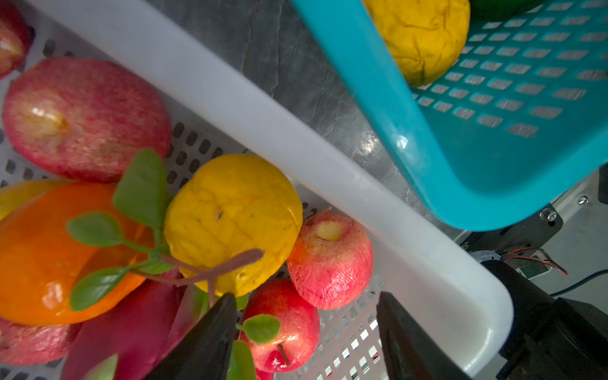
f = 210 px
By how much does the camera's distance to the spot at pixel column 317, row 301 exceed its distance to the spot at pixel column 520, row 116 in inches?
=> 1.7
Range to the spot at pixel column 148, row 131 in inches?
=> 4.3
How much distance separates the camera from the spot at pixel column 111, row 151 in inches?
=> 3.9
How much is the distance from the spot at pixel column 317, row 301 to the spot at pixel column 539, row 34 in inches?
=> 7.3
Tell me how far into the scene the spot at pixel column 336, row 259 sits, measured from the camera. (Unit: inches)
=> 5.1
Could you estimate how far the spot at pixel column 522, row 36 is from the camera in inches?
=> 4.6
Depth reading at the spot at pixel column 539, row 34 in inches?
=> 4.3
